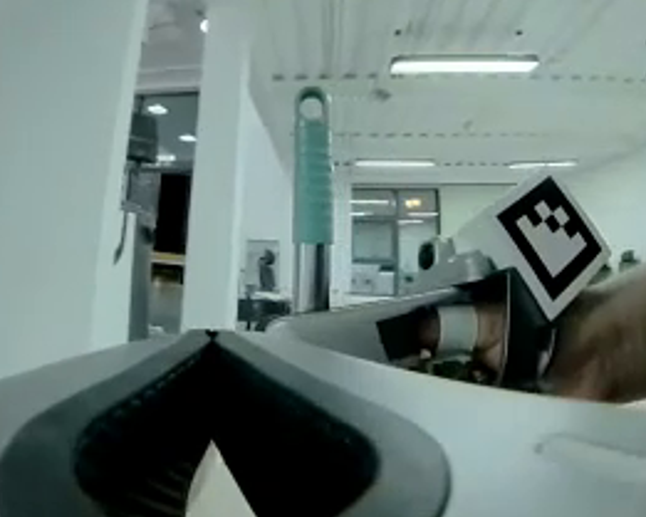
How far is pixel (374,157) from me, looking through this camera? 4.78 metres
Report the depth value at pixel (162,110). 6.54 metres
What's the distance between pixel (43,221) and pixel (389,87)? 3.24 metres
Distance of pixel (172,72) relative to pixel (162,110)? 0.88 metres
